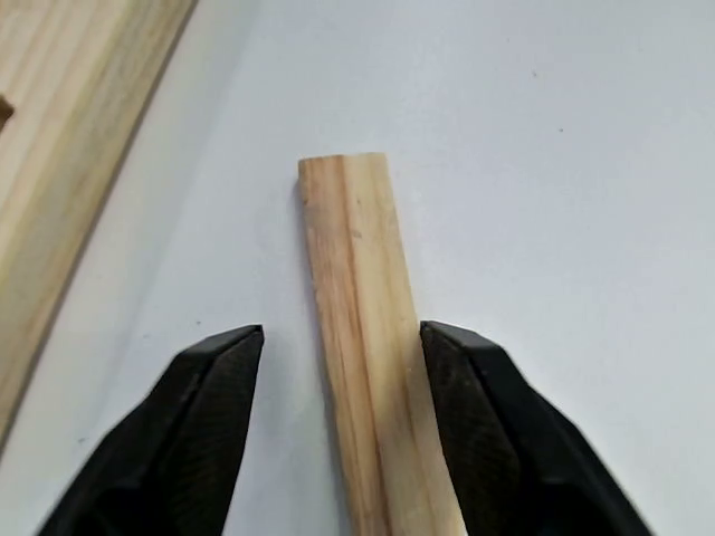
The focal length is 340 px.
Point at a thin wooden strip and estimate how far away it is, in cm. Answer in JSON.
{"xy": [400, 494], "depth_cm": 8.7}
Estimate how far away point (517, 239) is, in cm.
11.4
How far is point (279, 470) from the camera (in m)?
0.099
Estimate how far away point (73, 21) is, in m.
0.104
